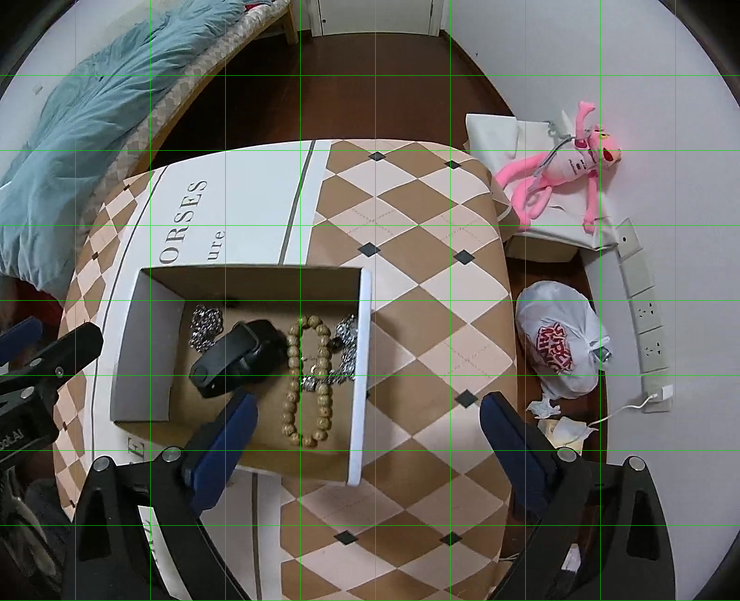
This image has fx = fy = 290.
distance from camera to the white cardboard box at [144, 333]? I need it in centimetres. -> Close to 17.1 cm.
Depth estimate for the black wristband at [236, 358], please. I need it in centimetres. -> 16.4 cm or so.
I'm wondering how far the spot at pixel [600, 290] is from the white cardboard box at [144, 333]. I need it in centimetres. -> The distance is about 87.8 cm.
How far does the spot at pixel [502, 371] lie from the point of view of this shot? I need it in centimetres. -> Approximately 20.7 cm.
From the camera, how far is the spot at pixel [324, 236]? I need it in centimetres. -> The depth is 24.5 cm.
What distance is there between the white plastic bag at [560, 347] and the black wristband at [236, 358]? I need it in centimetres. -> Approximately 55.2 cm.
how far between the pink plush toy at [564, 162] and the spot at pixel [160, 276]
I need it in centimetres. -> Close to 78.4 cm.
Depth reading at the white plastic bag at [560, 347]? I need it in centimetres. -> The white plastic bag at [560, 347] sits about 46.7 cm away.
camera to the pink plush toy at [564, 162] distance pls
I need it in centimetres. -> The camera is 49.2 cm from the pink plush toy at [564, 162].
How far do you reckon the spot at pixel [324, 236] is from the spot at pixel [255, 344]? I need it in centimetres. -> About 12.0 cm apart.
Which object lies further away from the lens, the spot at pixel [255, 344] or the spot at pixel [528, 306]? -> It's the spot at pixel [528, 306].
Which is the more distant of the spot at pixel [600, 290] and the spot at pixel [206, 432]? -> Looks like the spot at pixel [600, 290].
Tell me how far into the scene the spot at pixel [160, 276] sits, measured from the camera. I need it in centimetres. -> Roughly 17.8 cm from the viewpoint.
